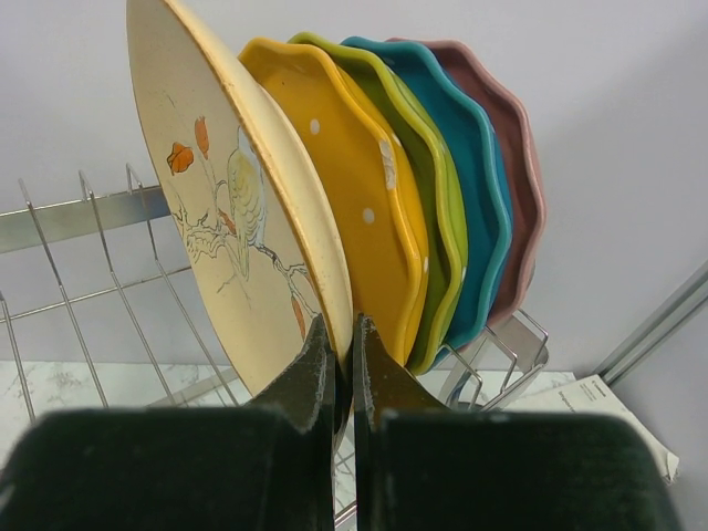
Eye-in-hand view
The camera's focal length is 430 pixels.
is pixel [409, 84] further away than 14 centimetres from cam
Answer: yes
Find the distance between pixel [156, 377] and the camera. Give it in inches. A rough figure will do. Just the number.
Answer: 23
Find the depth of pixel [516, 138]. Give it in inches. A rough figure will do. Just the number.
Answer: 8
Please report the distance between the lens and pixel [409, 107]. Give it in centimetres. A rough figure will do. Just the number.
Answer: 18
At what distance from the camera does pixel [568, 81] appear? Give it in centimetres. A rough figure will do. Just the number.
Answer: 39
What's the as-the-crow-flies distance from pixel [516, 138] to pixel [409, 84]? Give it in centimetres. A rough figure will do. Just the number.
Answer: 6
